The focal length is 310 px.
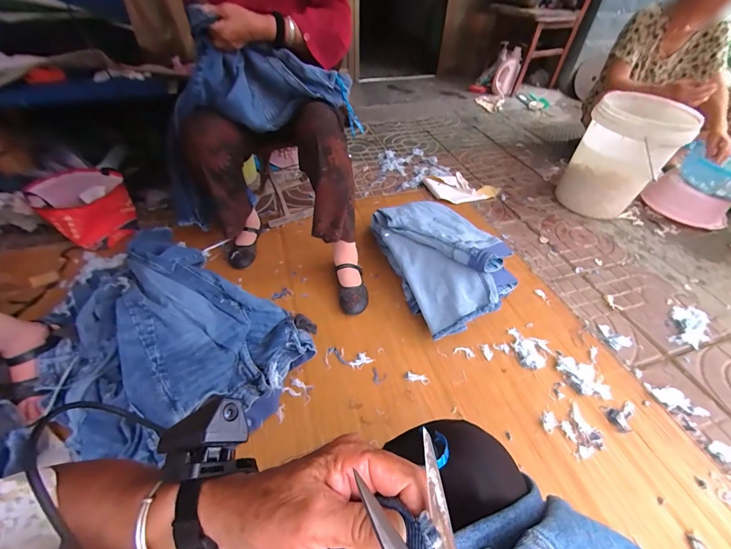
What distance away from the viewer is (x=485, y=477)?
0.248m

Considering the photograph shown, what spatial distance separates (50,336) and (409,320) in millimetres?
948

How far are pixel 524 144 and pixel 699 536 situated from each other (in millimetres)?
1935

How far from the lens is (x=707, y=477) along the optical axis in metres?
0.609

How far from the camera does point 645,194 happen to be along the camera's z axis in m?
1.439

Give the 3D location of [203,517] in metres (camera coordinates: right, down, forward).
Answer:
(-0.102, 0.152, 0.192)

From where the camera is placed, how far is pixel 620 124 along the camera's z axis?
1098 mm

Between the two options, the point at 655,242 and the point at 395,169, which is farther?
the point at 395,169

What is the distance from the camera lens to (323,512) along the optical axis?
160mm

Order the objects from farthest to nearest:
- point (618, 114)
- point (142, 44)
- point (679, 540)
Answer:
point (142, 44) > point (618, 114) > point (679, 540)

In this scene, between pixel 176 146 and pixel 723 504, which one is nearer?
pixel 723 504

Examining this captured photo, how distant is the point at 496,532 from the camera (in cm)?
20.9

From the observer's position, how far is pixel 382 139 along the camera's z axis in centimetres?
209.5

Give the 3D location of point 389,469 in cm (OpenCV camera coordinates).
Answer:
(1.3, 10.9, 17.1)

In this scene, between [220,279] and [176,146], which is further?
[176,146]

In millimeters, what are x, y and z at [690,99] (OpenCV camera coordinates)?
(1287, -694, 1217)

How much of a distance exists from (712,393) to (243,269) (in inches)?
53.49

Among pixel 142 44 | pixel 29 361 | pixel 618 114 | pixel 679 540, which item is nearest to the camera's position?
pixel 679 540

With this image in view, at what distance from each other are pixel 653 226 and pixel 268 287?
1576 mm

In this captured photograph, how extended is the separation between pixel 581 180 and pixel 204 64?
1.395m

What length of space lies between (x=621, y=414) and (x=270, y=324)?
2.792 ft

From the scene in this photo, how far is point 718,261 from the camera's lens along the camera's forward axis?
1.136 metres

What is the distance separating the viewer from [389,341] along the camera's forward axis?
0.822 m
